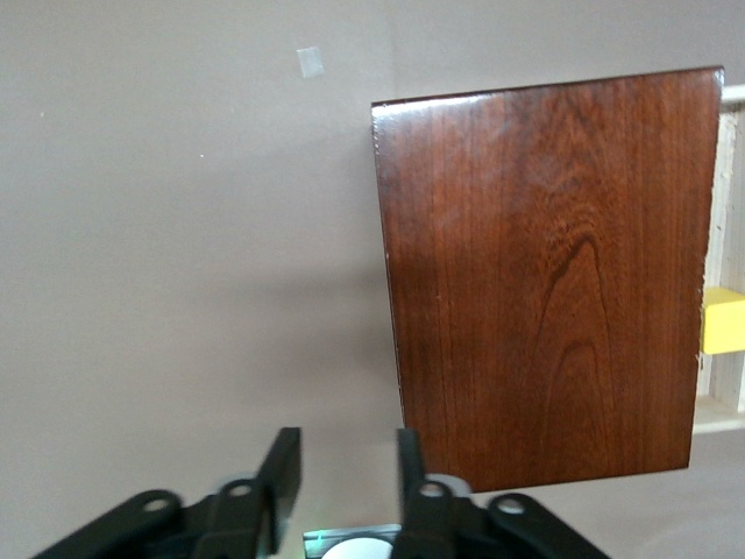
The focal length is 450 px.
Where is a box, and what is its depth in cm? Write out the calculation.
Position in the image: (546, 268)
Edge pixels: (391, 301), (703, 268)
Size in the image = sqrt((703 - 391)^2 + (301 - 268)^2) = 314 px
True size ≈ 25.4 cm
Distance from the camera = focal length * true size / size in the image = 450 * 25.4 / 314 = 36.4 cm
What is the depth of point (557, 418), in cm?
39.3
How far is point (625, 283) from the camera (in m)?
0.363
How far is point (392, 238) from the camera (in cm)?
34.7
